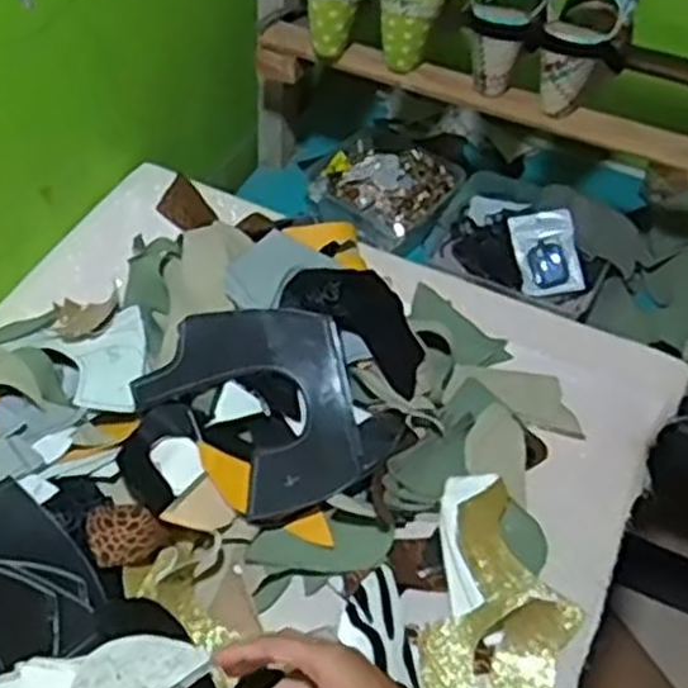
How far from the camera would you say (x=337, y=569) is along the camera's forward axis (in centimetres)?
71.9

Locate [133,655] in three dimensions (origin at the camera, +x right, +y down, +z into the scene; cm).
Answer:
(-13.6, 20.1, 58.3)

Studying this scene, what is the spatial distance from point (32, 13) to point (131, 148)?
0.240 metres

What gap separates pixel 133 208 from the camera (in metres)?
0.974

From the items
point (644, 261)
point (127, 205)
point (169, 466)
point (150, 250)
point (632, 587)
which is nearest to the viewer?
point (169, 466)

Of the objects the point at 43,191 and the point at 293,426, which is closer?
the point at 293,426

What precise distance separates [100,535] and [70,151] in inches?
15.96

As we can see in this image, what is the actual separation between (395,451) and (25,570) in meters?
0.300

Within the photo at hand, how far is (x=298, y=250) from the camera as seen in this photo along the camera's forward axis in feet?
2.794

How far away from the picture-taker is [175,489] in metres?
0.719

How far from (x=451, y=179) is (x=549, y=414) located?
412 millimetres

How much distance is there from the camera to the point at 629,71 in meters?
1.071

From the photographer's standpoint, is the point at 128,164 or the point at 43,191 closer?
the point at 43,191

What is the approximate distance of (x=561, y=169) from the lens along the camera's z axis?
4.308 feet

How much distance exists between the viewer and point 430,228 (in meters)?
1.136

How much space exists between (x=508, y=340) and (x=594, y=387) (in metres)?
0.092

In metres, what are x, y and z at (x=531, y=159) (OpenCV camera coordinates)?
(0.270, -0.267, 1.325)

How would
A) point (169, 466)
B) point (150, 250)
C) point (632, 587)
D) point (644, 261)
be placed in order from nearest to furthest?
point (169, 466) < point (150, 250) < point (644, 261) < point (632, 587)

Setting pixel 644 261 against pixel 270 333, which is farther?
pixel 644 261

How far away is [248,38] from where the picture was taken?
108.7 centimetres

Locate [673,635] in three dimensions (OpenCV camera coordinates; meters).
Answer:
(0.524, 0.465, 1.505)

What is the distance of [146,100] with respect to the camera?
38.05 inches

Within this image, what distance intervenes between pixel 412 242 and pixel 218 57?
326 mm
